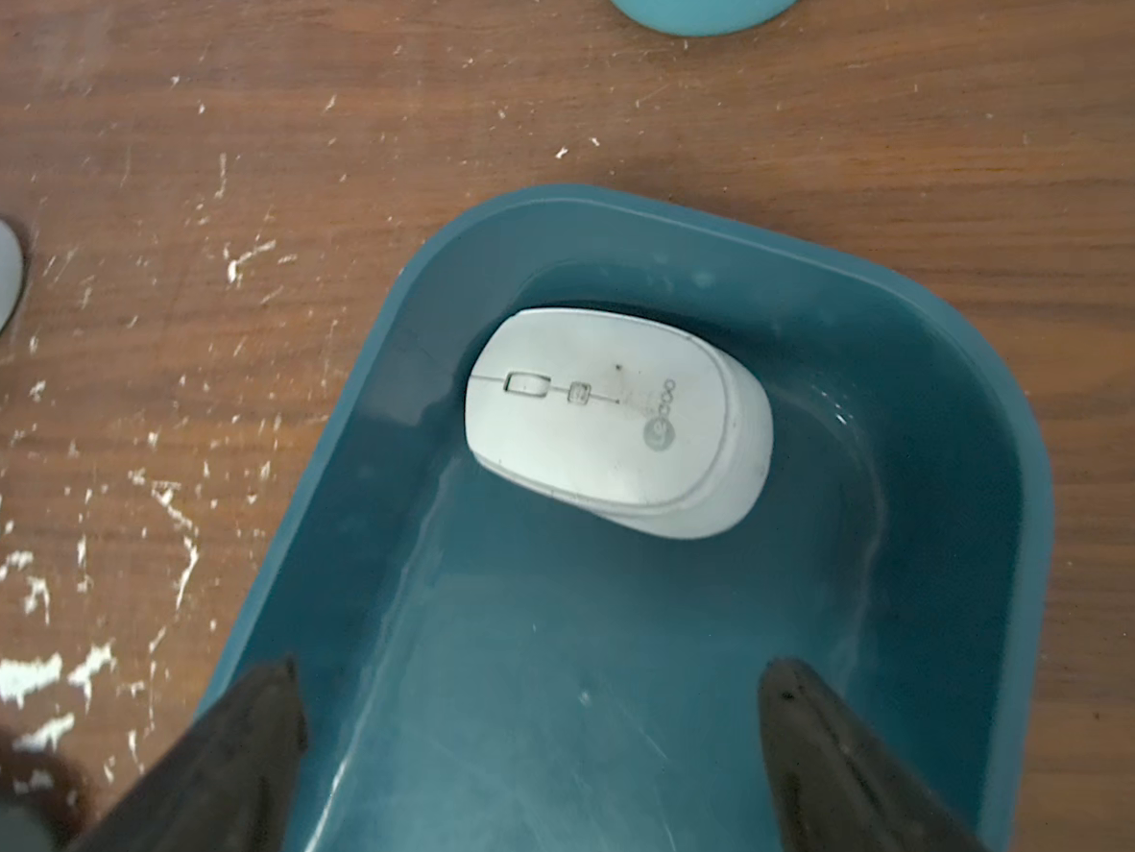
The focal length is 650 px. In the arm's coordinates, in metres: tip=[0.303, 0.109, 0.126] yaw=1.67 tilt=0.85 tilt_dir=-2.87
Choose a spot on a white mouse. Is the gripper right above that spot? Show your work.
White mouse: at (615, 413)
Where the gripper would land: (591, 652)
Gap right in the picture ≈ 0.012 m
Gap up in the picture ≈ 0.062 m
Picture right, in the arm's axes = (cos(yaw), sin(yaw)) = (cos(1.67), sin(1.67)) = (-0.099, 0.995)
Picture up, in the arm's axes = (-sin(yaw), cos(yaw)) = (-0.995, -0.099)
Move = gap right × picture right + gap up × picture up = 0.012 × (-0.099, 0.995) + 0.062 × (-0.995, -0.099) = (-0.063, 0.006) m
New position = tip + move = (0.303, 0.109) + (-0.063, 0.006) = (0.240, 0.115) m
Length of the move = √((-0.063)² + 0.006²) = 0.063 m
Lined up (within 0.02 m)? 0.063 ≥ 0.02, so no
